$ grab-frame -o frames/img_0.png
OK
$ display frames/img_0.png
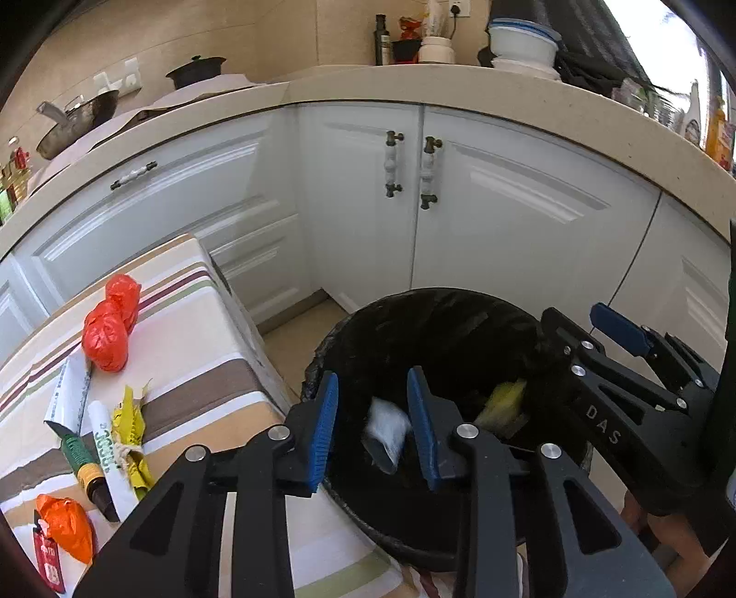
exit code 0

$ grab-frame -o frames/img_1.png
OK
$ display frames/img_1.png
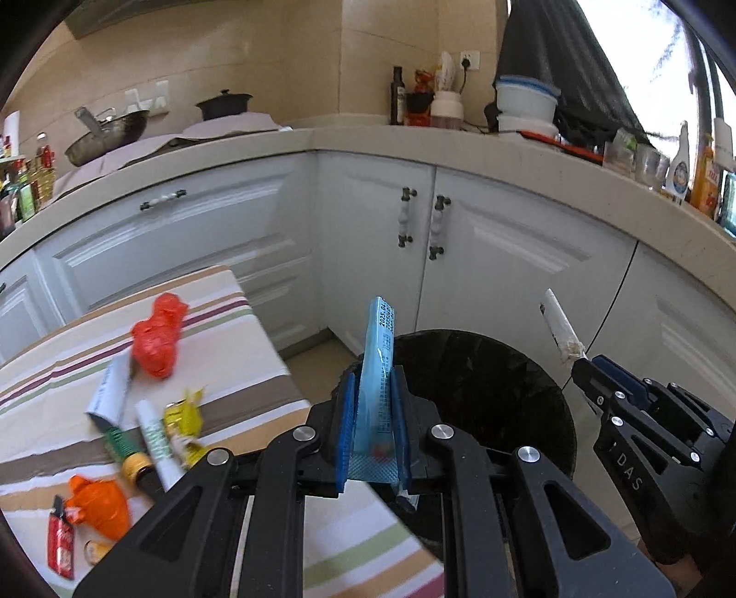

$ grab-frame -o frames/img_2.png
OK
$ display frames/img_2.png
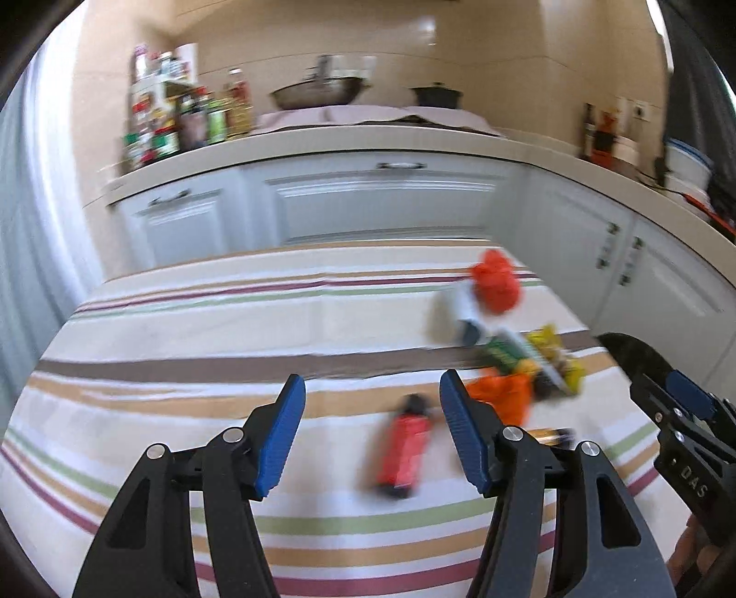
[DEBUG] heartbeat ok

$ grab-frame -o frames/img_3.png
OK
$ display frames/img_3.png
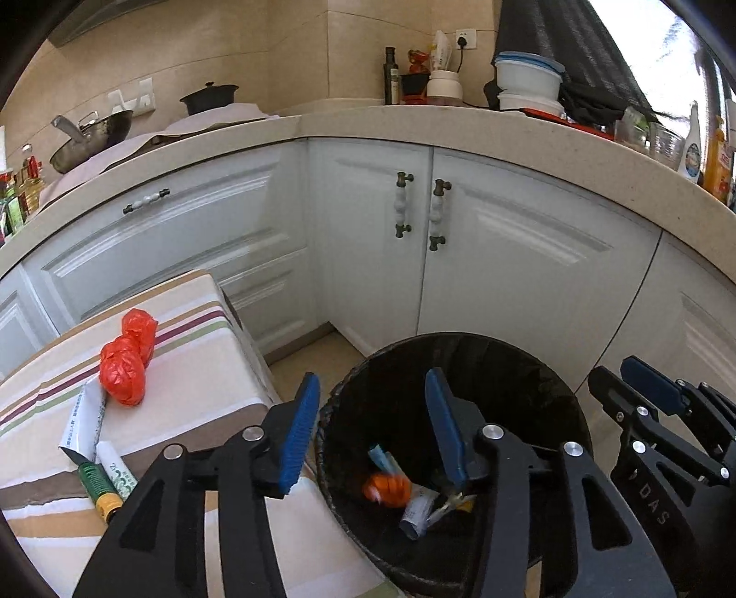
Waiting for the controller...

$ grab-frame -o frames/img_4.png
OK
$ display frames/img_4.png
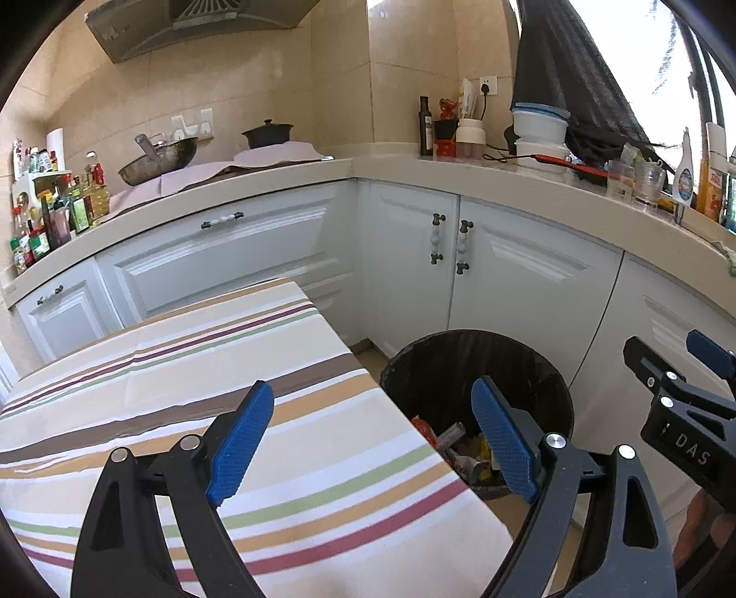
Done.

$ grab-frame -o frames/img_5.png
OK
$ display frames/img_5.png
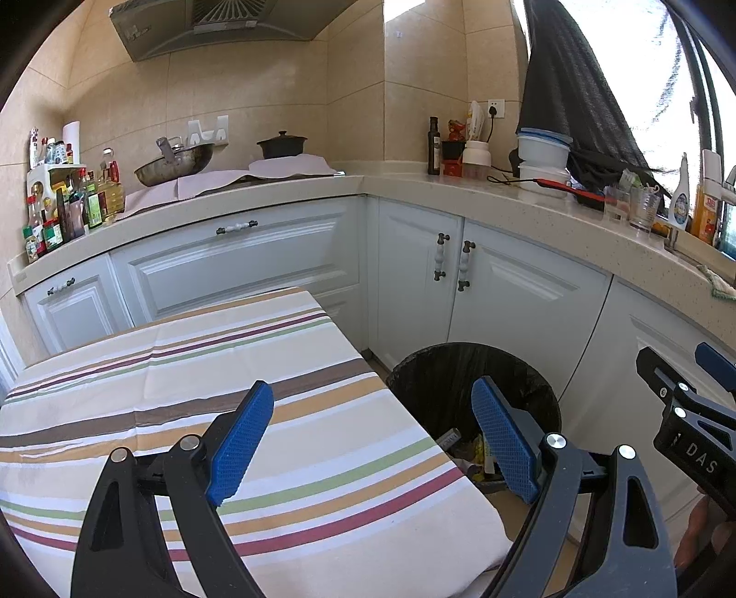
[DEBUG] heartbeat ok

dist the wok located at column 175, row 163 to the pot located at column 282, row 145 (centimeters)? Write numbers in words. forty centimetres
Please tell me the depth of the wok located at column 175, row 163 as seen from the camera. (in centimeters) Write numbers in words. sixty-four centimetres
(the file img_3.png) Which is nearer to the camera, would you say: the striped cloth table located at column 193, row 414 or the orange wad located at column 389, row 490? the striped cloth table
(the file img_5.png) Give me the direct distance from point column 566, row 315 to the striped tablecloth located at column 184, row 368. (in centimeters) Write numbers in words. sixty-three centimetres
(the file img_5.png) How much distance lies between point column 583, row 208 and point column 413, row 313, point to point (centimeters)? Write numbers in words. fifty-eight centimetres
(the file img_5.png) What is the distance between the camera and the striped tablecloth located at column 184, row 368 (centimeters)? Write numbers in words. thirty-two centimetres
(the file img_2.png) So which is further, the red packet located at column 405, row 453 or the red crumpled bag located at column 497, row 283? the red crumpled bag
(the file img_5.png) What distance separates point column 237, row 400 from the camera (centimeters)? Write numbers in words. twenty-eight centimetres
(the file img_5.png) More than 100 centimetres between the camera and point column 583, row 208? no
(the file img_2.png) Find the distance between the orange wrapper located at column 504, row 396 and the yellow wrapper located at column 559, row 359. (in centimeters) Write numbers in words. nine centimetres
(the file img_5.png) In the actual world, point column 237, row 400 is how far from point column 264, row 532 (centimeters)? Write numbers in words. sixteen centimetres
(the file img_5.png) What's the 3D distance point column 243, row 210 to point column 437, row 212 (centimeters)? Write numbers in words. fifty-one centimetres
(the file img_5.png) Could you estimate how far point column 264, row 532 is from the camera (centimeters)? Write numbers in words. sixteen centimetres
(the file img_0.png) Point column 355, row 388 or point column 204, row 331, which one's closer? point column 204, row 331
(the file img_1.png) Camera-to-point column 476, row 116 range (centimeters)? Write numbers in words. seventy-six centimetres
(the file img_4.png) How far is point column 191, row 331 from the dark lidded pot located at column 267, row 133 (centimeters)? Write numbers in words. eighty centimetres
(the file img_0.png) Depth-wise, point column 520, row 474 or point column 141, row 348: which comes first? point column 520, row 474
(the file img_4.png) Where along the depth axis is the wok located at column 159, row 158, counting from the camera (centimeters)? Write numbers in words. fifty-eight centimetres
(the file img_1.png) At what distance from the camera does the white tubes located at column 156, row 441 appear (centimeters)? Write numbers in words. thirteen centimetres
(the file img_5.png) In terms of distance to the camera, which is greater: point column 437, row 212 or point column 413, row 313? point column 413, row 313
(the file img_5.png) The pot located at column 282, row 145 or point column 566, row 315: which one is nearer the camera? point column 566, row 315
